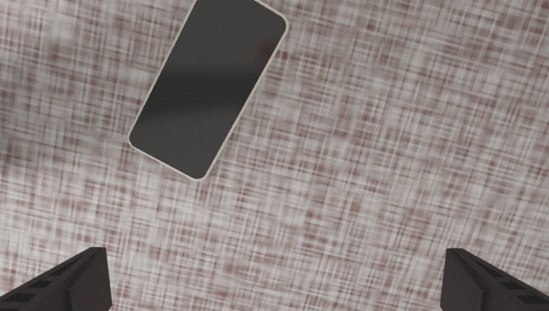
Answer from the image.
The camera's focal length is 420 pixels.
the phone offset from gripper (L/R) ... 2.0 inches to the left
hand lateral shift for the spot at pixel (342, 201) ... 2.2 inches to the right
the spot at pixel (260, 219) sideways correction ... 0.5 inches to the left
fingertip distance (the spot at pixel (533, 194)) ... 12.5 inches
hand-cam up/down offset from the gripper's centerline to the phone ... 1.1 inches up
